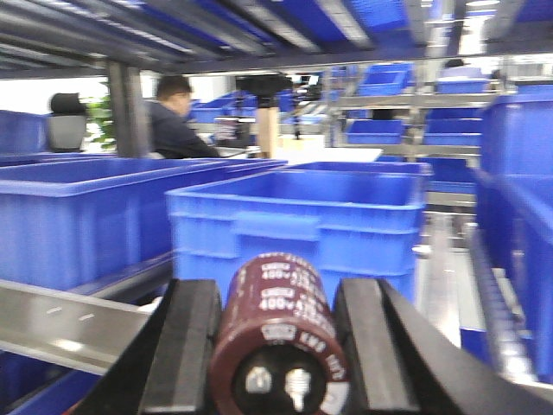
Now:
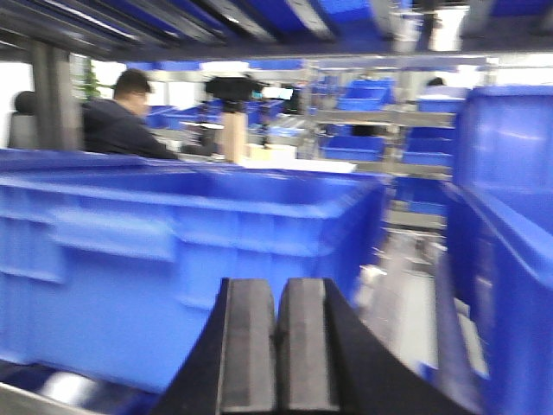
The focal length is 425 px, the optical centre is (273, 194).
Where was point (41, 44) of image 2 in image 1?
[116, 64]
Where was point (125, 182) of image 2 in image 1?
[233, 185]
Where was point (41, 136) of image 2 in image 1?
[119, 143]
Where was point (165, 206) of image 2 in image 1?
[312, 206]
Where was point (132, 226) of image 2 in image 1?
[292, 220]
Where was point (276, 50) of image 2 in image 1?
[321, 58]
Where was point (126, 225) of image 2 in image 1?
[288, 219]
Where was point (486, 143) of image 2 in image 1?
[513, 140]
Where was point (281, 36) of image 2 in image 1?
[325, 47]
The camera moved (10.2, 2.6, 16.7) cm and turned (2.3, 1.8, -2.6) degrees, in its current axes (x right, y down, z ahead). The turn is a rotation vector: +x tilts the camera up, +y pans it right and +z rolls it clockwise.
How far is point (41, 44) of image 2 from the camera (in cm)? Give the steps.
In image 1: (116, 64)
Lens distortion: small
Without the rotation = (116, 64) rotated by (-2.3, -1.8, 2.6) degrees = (108, 74)
Disparity in x = 108 - 41 = 67 px
Pixels from centre = 108 - 273 = -165 px
Depth = (focal length × move right - pixels from centre × move ahead) / disparity = (425 × 10.2 - (-165) × 16.7) / 67 = (4335 - (-2755.5)) / 67 = 7090.5 / 67 = 105.8 cm
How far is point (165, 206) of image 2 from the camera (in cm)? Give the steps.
In image 1: (312, 206)
Lens distortion: small
Without the rotation = (312, 206) rotated by (-2.3, -1.8, 2.6) degrees = (298, 225)
Disparity in x = 298 - 165 = 133 px
Pixels from centre = 298 - 273 = 25 px
Depth = (focal length × move right - pixels from centre × move ahead) / disparity = (425 × 10.2 - 25 × 16.7) / 133 = (4335 - 417.5) / 133 = 3917.5 / 133 = 29.5 cm
